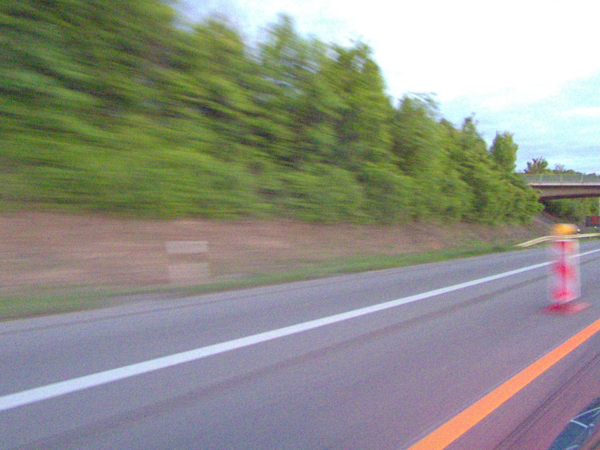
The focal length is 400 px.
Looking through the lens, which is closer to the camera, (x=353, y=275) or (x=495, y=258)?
(x=353, y=275)

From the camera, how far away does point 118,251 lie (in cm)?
1105

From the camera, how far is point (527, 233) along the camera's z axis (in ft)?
147

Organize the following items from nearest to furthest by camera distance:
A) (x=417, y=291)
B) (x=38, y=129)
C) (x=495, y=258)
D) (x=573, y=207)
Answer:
(x=417, y=291) < (x=38, y=129) < (x=495, y=258) < (x=573, y=207)

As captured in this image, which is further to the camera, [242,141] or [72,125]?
[242,141]

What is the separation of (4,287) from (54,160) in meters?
5.43

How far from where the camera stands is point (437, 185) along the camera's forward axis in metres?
29.6

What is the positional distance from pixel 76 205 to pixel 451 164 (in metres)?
31.1

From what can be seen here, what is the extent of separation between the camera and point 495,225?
4060cm

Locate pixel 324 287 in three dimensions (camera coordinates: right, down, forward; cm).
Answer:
(57, 142, 948)

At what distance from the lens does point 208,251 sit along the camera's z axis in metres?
13.4

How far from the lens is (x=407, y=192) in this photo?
25161 mm

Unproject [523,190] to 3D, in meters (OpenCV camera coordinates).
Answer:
(23.54, -3.53, 44.82)

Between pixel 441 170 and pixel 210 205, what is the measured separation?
21.9 meters

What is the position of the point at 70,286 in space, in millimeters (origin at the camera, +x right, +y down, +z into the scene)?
(-5302, 1365, 8755)

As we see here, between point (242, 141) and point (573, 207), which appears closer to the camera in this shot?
point (242, 141)

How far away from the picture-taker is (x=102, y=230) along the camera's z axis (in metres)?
11.5

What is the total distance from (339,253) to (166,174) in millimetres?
8064

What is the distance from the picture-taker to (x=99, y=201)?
11558mm

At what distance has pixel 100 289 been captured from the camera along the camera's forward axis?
8.80m

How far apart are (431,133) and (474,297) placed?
76.1 ft

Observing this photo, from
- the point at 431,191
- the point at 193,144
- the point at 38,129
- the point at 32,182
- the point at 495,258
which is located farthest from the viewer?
the point at 431,191

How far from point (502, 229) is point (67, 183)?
39.0 meters
